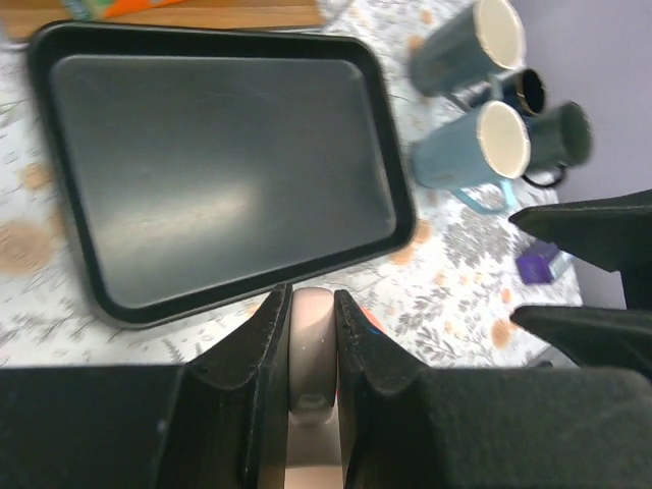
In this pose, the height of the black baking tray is 20 mm.
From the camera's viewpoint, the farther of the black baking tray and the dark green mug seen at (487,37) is the dark green mug.
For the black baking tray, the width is 236 mm.
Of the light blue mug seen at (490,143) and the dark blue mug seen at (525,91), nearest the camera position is the light blue mug.
